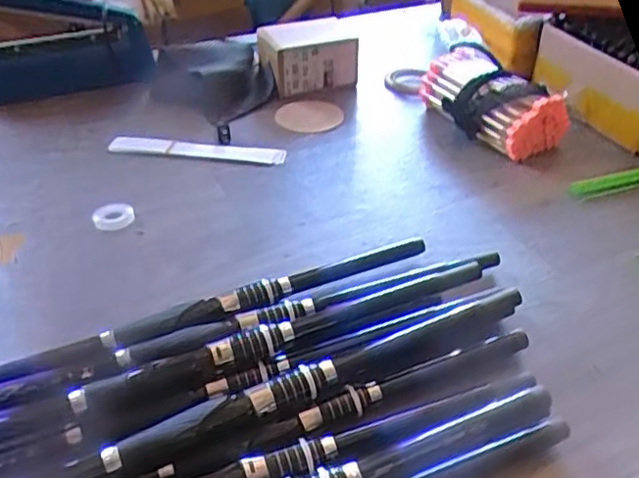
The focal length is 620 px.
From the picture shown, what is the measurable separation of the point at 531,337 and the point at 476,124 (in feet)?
1.32

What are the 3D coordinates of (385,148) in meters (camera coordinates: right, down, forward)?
(0.096, -0.131, 0.893)

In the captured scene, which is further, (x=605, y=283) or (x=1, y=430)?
(x=605, y=283)

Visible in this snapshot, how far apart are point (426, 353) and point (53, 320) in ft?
1.18

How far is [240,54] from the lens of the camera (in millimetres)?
1118

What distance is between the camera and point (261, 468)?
462mm

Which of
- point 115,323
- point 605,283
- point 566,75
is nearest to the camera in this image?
point 115,323

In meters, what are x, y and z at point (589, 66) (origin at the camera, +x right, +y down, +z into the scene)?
(0.407, -0.260, 0.931)

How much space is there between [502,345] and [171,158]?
530mm

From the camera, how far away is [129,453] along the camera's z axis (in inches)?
17.95

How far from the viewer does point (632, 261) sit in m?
0.69

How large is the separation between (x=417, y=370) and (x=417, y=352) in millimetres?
16

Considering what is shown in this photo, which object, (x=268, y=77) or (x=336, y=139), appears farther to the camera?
(x=268, y=77)

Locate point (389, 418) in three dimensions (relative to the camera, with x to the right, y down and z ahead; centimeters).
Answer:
(5.7, 14.8, 50.7)

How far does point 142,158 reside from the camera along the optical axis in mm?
889

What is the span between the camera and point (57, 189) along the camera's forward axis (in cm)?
78.9

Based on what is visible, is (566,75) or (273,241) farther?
(566,75)

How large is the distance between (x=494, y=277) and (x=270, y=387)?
0.952ft

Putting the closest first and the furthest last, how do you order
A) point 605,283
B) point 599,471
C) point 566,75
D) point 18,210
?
point 599,471, point 605,283, point 18,210, point 566,75

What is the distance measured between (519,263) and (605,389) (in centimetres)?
17.1

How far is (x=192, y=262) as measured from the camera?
683 mm

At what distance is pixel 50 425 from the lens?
49.9cm

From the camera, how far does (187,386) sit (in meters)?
0.52
